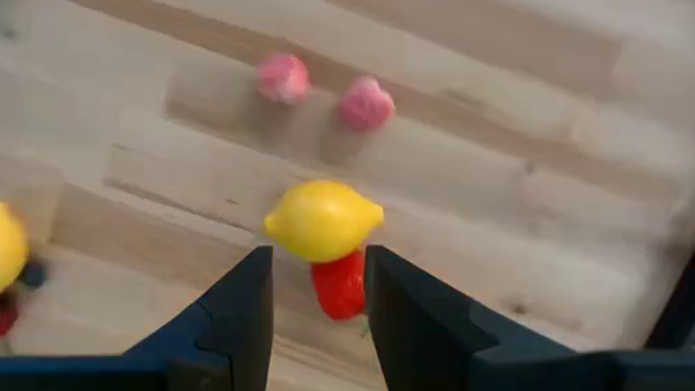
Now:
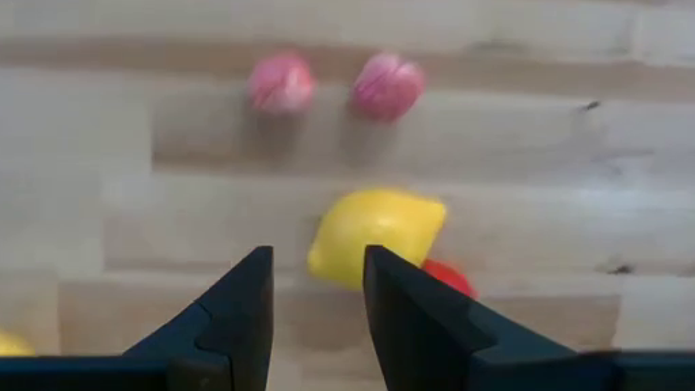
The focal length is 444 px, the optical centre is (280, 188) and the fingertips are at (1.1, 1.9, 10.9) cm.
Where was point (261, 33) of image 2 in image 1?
[277, 34]
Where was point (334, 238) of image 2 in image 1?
[289, 209]
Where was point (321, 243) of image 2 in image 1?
[278, 214]
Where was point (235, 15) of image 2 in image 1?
[261, 13]
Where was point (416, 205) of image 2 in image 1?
[359, 202]
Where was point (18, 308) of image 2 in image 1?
[24, 195]
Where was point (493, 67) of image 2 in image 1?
[456, 114]
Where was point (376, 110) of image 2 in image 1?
[353, 121]
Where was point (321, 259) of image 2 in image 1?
[274, 226]
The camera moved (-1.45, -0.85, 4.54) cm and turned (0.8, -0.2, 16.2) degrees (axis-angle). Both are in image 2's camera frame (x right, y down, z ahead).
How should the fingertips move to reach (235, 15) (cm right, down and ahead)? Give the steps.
Same point in image 1: (261, 13)
Lens distortion: small, but the shift is too small to rely on once the turn is undone
Depth ≈ 19.6 cm
Right of the camera = (x - centre x) · depth / focal length = (235 - 280) · 19.6 / 444 = -2.0 cm
Down from the camera = (y - centre y) · depth / focal length = (15 - 188) · 19.6 / 444 = -7.6 cm
From the fingertips = (right, down, depth) - fingertips = (-2.0, -7.6, 19.6) - (1.1, 1.9, 10.9) = (-3.1, -9.5, 8.7) cm
Between the fingers? no
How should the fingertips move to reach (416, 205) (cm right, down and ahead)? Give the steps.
Same point in image 1: (359, 202)
Lens distortion: small
Corrected for the turn = (359, 202) rotated by (-0.8, 0.2, -16.2) degrees = (362, 185)
Parallax in x = 362 - 416 = -54 px
Pixels from centre = 362 - 280 = 82 px
Depth = (focal length · move right - pixels from centre · move ahead) / parallax = (444 · (-1.45) - 82 · 4.54) / (-54) = (-643.8 - 372.28) / (-54) = -1016.08 / (-54) = 18.8 cm
Right of the camera = (x - centre x) · depth / focal length = (416 - 280) · 18.8 / 444 = 5.8 cm
Down from the camera = (y - centre y) · depth / focal length = (205 - 188) · 18.8 / 444 = 0.7 cm
From the fingertips = (right, down, depth) - fingertips = (5.8, 0.7, 18.8) - (1.1, 1.9, 10.9) = (4.7, -1.2, 7.9) cm
Between the fingers? no
